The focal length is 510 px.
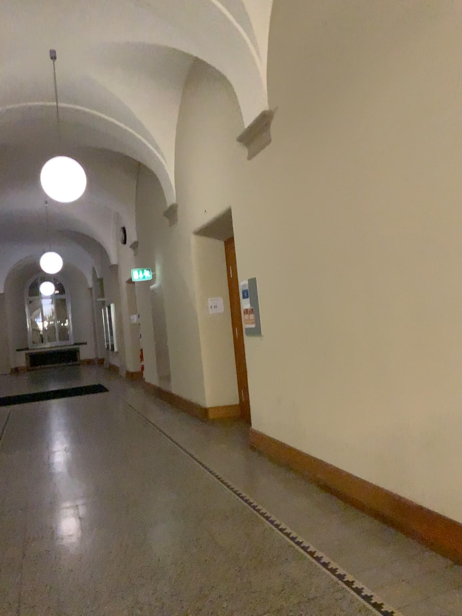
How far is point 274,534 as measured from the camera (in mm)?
3379

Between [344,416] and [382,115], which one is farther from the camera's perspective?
[344,416]

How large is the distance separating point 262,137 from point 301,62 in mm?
846

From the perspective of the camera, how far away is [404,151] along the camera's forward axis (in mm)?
2986

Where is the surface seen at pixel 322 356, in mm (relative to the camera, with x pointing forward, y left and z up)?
(4070, -737, -437)

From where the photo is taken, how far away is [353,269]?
3.58 m

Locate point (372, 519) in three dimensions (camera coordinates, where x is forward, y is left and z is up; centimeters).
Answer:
(343, -96, -147)

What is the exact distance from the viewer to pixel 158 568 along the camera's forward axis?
10.1ft

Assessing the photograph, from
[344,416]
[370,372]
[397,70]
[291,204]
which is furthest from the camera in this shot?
[291,204]

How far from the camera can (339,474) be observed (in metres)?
3.89

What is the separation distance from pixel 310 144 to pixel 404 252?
1.36 m

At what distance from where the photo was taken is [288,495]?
405 cm

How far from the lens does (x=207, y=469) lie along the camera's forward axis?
4.90 m

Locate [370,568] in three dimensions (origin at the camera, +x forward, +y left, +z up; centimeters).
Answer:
(282, -78, -147)

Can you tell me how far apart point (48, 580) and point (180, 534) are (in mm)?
883

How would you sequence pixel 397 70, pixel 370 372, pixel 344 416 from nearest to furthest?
pixel 397 70
pixel 370 372
pixel 344 416

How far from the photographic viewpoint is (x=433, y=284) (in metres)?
2.87

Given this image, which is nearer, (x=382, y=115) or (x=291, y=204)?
(x=382, y=115)

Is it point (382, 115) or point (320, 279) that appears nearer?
point (382, 115)

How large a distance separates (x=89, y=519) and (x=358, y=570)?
2107mm

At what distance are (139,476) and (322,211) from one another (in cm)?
298

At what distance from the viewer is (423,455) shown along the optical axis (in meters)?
3.04

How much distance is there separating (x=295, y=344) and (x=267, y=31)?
2.78 m
